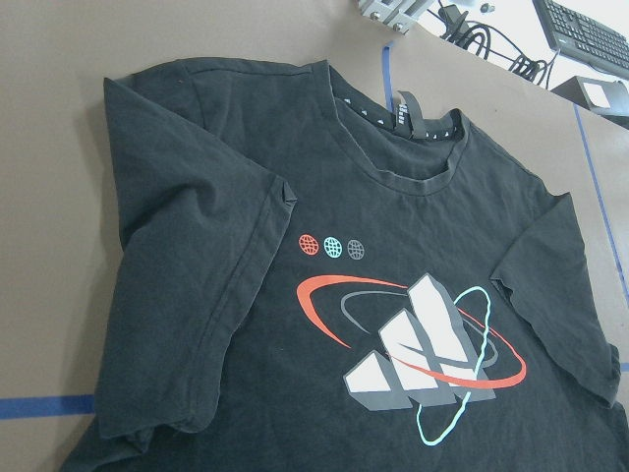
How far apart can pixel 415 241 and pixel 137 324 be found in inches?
10.20

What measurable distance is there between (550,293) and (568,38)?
0.782 meters

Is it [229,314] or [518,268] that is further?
[518,268]

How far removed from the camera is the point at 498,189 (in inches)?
20.56

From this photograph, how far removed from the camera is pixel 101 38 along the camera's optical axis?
0.323m

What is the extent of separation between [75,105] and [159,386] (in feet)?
0.620

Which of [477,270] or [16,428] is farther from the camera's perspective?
[477,270]

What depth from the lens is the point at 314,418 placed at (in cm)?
31.8

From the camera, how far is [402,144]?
1.501ft

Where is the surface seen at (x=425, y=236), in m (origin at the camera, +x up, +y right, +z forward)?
(0.002, 0.105, 0.434)

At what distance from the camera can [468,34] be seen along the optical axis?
69.6 centimetres

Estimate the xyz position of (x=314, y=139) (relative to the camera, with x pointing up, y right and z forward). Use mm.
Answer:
(86, 0, 395)

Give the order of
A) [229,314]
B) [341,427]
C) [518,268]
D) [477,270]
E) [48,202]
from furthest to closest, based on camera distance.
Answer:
[518,268], [477,270], [341,427], [229,314], [48,202]

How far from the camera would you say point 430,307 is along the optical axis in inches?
16.21

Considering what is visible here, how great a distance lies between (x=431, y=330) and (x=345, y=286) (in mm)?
96

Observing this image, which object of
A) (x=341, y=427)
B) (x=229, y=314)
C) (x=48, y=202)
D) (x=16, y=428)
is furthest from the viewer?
(x=341, y=427)

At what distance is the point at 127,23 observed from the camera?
1.110 feet

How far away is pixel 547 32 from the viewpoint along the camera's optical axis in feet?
3.231

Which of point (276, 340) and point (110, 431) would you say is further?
point (276, 340)

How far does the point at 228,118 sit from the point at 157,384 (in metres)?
0.202

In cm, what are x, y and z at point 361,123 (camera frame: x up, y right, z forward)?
(10.8, 4.3, 42.7)

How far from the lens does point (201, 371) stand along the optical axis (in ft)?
0.920

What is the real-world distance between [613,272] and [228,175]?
21.77 inches
